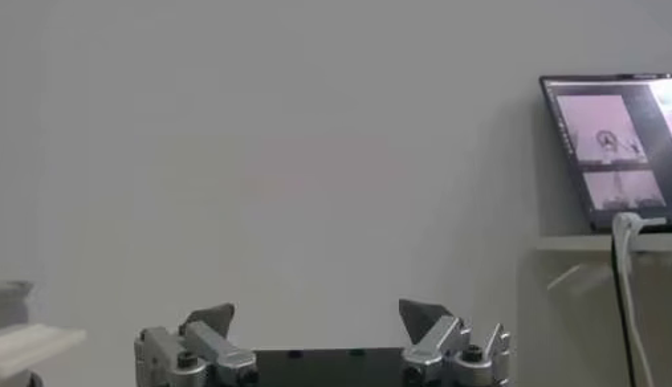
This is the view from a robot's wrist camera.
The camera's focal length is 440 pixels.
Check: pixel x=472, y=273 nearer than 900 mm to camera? yes
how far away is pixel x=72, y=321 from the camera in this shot ~570 mm
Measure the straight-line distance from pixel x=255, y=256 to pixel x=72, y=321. ~268 mm
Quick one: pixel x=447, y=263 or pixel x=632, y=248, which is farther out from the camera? pixel x=447, y=263
